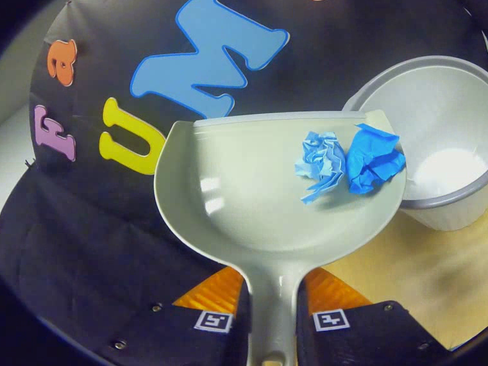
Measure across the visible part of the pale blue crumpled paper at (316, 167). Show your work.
Real size ≈ 4.1 cm
Opposite edges: (294, 167), (345, 167)
Size in the image = 345 - 294 = 51 px
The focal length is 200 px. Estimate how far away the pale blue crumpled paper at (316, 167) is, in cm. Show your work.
Depth = focal length * real size / size in the image = 200 * 4.1 / 51 = 16.1 cm
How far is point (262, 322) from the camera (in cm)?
8.3
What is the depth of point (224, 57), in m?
0.459
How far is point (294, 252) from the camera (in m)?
0.138
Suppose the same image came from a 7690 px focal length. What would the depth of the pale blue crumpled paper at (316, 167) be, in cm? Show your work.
Depth = focal length * real size / size in the image = 7690 * 4.1 / 51 = 618.2 cm
